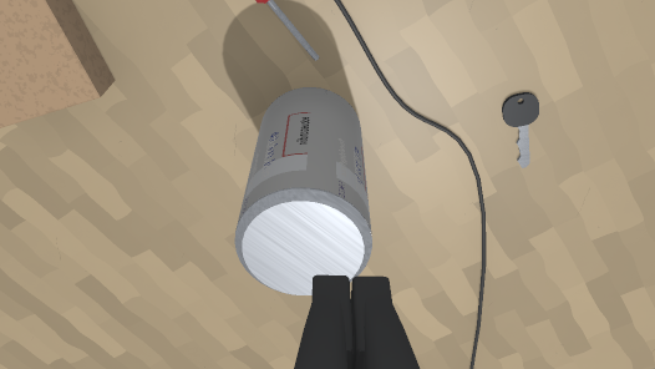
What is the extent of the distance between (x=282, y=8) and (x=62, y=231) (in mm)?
240

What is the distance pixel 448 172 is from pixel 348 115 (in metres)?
0.09

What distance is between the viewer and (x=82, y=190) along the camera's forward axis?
1.277 feet

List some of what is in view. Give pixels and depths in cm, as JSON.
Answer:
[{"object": "key", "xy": [521, 120], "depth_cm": 35.4}, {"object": "can", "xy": [305, 195], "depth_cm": 24.5}, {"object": "box", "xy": [8, 38], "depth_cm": 29.9}]

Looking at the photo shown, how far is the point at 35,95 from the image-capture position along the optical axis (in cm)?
31.9

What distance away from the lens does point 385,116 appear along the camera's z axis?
0.36 m

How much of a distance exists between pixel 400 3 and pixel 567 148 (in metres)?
0.15

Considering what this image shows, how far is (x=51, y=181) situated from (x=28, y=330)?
16.7 cm

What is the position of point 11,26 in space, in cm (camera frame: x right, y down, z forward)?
(-17.4, -8.7, 29.6)

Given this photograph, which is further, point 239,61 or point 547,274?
point 547,274

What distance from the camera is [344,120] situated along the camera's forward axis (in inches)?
12.54

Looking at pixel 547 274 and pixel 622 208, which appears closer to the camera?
pixel 622 208

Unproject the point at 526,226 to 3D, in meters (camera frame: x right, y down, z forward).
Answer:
(0.145, 0.030, 0.404)

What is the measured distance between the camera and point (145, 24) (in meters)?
0.32

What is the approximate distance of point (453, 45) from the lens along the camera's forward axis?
33.0 centimetres

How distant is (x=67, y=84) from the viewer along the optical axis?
0.32 metres

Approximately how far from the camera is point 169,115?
0.36 metres
